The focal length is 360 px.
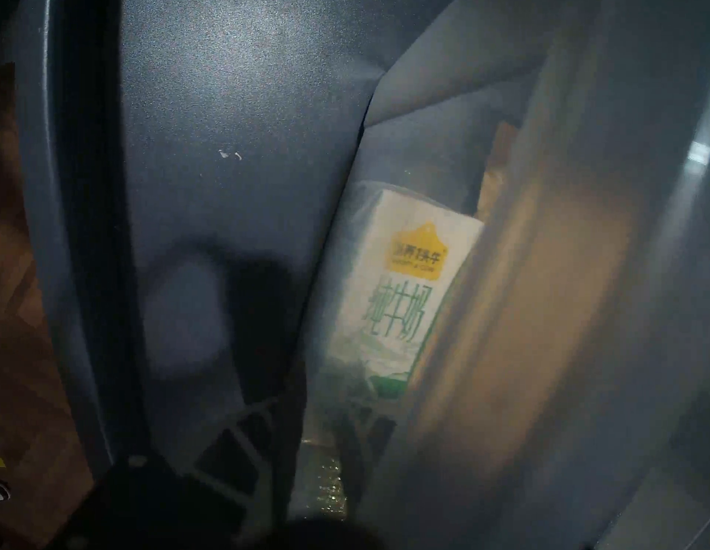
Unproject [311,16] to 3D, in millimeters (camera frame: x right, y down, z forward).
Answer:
(-17, -112, 146)

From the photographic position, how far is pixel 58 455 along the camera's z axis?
3.099 ft

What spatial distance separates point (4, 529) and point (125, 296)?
182.5 centimetres

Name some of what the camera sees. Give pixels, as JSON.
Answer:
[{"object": "wall", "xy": [568, 288]}, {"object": "milk carton", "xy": [399, 288]}]

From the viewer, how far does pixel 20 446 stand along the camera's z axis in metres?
0.896

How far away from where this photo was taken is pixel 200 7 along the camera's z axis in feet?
0.439

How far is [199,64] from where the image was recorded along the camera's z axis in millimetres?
142

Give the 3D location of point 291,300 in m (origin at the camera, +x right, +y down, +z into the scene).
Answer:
(-0.033, 0.013, 0.186)

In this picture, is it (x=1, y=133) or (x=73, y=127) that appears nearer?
(x=73, y=127)

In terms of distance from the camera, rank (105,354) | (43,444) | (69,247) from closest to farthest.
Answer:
(69,247) → (105,354) → (43,444)

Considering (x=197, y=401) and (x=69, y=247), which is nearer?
(x=69, y=247)

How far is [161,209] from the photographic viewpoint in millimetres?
157

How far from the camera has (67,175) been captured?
9.9 centimetres

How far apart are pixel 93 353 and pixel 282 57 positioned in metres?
0.144

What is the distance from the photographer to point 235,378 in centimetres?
19.3

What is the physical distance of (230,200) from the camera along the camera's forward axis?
16.3 cm

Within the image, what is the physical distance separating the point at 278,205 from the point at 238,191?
20 millimetres
